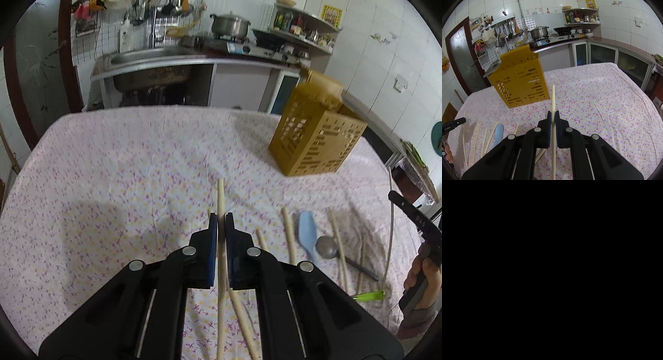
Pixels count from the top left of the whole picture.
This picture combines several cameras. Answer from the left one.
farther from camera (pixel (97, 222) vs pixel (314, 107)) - pixel (314, 107)
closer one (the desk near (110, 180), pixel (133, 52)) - the desk near (110, 180)
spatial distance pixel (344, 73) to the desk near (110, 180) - 212cm
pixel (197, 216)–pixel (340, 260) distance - 22cm
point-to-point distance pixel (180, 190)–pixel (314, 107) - 21cm
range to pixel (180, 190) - 22cm
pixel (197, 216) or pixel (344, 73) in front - pixel (197, 216)
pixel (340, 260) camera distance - 18cm
